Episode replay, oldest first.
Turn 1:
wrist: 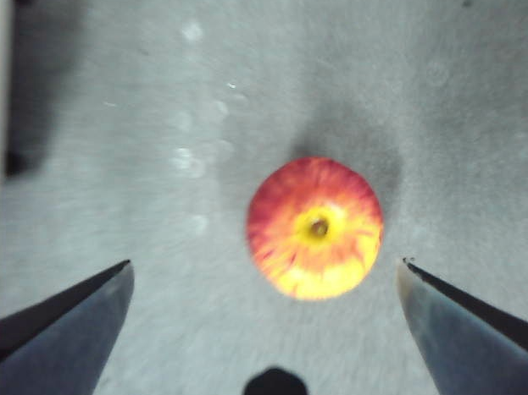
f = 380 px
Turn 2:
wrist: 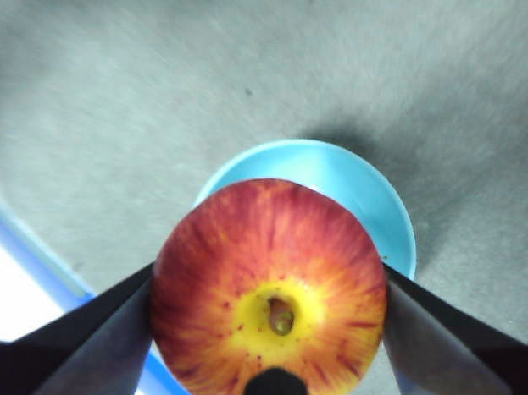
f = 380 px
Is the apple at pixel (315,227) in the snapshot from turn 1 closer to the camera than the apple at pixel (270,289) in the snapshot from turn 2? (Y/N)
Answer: N.
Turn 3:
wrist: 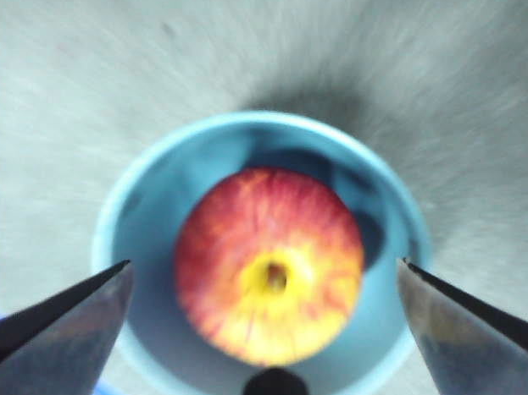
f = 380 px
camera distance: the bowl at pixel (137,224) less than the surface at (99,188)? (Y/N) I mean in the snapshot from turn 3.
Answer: Y.
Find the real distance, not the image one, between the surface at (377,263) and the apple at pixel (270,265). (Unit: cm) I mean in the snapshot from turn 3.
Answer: Approximately 5.8 cm.
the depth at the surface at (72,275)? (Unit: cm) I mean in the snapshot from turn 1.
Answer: Approximately 28.6 cm.
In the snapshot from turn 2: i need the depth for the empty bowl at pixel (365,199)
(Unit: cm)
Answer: Approximately 21.7 cm.
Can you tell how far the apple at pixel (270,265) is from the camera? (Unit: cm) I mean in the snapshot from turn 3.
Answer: Approximately 13.3 cm.
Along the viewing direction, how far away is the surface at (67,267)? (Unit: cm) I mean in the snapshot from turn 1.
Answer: Approximately 28.8 cm.
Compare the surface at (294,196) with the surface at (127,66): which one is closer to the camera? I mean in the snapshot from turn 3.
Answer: The surface at (294,196).
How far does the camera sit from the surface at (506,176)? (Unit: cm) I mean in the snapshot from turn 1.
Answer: Approximately 22.4 cm.
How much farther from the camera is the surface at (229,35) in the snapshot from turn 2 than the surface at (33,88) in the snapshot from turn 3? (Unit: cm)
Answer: 7.2 cm.
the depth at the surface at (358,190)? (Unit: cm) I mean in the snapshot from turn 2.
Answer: Approximately 21.7 cm.
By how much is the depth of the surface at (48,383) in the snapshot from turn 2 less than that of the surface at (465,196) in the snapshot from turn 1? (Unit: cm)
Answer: 15.8 cm.
